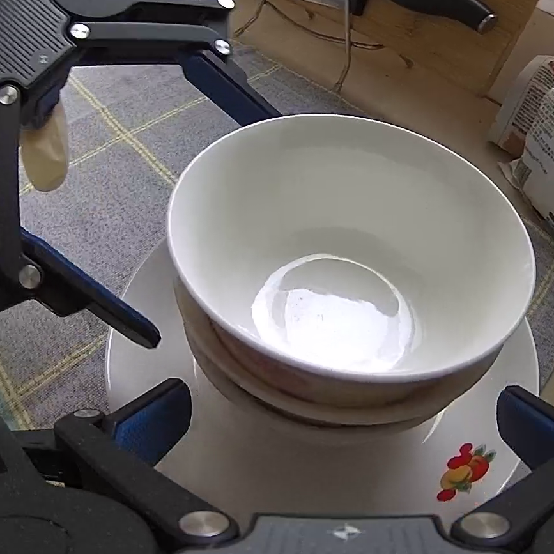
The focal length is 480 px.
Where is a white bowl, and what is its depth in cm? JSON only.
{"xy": [349, 248], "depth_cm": 15.1}
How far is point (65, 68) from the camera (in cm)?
14.0
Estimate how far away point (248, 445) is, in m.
0.174
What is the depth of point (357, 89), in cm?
38.9
